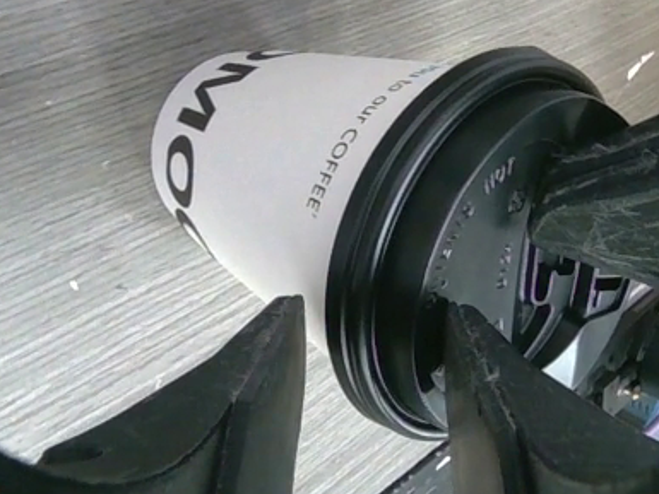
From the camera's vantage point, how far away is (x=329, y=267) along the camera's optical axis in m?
0.147

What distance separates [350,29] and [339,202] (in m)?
0.124

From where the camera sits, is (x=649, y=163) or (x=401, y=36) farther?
(x=401, y=36)

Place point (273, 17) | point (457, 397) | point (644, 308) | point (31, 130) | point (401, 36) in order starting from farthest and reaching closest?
point (644, 308) → point (401, 36) → point (273, 17) → point (31, 130) → point (457, 397)

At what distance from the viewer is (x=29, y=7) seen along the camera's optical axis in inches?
7.40

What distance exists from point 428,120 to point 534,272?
0.146 ft

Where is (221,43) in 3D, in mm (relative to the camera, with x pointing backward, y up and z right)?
(-224, 62, -32)

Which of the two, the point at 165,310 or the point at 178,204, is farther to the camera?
the point at 165,310

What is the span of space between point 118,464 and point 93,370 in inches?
6.79

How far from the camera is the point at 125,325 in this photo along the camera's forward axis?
0.236 meters

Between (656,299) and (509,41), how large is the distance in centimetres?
24.2

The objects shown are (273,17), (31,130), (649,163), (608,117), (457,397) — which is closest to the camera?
(457,397)

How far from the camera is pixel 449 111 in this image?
0.473 ft

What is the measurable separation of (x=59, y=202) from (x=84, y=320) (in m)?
0.038

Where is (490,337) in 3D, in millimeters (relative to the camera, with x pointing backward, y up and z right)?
(-118, -15, 26)

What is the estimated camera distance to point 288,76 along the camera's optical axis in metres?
0.188

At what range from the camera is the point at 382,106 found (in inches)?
6.08

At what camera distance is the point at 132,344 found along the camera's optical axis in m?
0.240

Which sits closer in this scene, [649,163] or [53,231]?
[649,163]

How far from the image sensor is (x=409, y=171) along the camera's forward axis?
142 millimetres

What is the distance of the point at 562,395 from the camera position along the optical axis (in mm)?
93

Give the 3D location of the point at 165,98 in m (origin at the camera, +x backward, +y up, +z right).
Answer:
(-0.219, 0.044, -0.048)

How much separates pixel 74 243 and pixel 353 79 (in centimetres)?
9.8
